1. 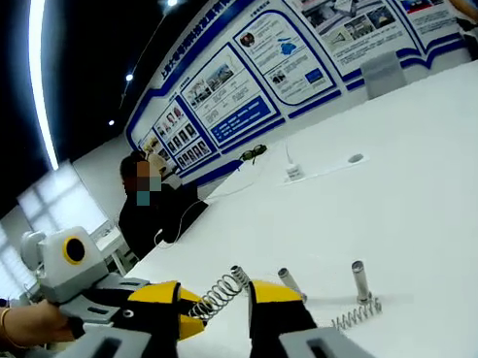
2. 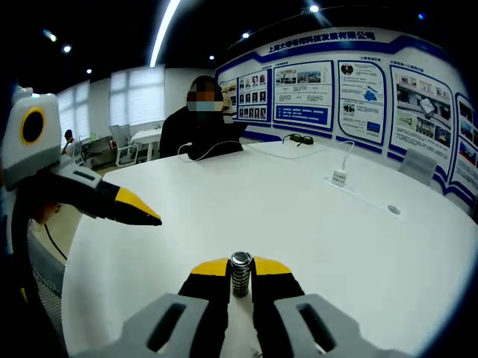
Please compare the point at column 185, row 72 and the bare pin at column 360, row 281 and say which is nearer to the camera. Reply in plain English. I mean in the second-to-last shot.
The bare pin at column 360, row 281, by the look of it.
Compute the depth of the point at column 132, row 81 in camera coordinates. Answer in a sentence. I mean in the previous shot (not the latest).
It's 9.9 feet away.
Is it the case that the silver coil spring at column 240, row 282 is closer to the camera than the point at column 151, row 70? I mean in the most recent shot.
yes
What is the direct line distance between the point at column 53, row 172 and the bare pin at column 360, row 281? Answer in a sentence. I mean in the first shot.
It's about 17.1 feet.
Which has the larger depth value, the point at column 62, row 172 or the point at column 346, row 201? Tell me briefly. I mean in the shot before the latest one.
Looks like the point at column 62, row 172.
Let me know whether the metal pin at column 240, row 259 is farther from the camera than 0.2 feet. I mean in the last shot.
yes
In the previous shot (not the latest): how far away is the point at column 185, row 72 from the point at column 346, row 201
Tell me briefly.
roughly 9.5 feet
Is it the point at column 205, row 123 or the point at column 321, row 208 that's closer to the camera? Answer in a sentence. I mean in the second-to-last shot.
Pretty sure it's the point at column 321, row 208.
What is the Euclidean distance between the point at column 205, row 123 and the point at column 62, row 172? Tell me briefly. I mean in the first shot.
Somewhere around 11.5 feet.
